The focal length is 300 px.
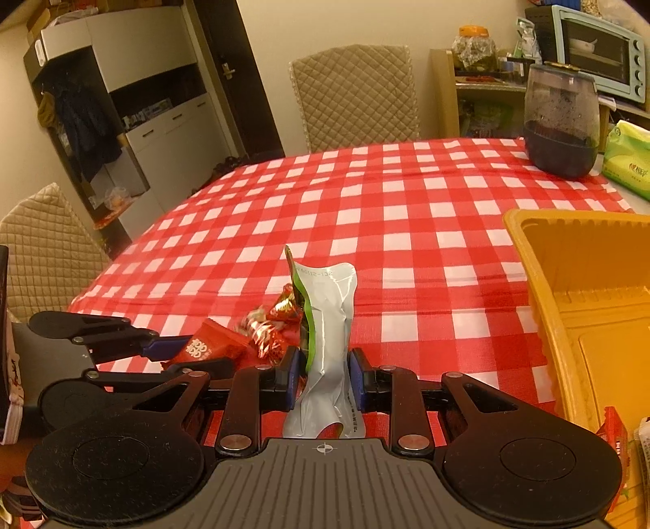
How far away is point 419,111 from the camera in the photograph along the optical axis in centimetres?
106.7

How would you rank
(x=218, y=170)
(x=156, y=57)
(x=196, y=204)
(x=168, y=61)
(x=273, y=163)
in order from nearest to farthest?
1. (x=196, y=204)
2. (x=273, y=163)
3. (x=156, y=57)
4. (x=168, y=61)
5. (x=218, y=170)

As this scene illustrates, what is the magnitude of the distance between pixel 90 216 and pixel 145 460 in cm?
242.6

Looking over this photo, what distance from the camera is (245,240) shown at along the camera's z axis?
1.208ft

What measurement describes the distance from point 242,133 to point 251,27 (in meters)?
2.098

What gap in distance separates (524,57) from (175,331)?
1.322 metres

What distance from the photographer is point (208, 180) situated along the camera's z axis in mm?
2586

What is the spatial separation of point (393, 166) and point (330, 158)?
0.125m

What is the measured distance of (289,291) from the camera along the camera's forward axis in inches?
9.99

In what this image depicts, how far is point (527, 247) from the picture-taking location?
160mm

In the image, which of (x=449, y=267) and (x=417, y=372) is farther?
(x=449, y=267)

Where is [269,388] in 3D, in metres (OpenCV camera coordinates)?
(-0.017, 0.034, 0.092)

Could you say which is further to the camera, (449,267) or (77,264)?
(77,264)

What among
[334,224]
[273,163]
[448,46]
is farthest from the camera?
[448,46]

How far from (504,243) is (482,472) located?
10.58 inches

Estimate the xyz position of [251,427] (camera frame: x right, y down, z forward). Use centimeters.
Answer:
(-1.7, 3.4, 6.3)

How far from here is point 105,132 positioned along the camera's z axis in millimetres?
1533

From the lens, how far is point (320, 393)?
4.91 inches

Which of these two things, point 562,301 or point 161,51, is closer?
point 562,301

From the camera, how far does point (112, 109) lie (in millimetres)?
1486

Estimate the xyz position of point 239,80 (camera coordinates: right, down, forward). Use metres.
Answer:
(-0.843, -1.998, 2.478)

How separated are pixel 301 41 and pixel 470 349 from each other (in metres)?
1.310

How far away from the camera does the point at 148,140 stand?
186.0 centimetres
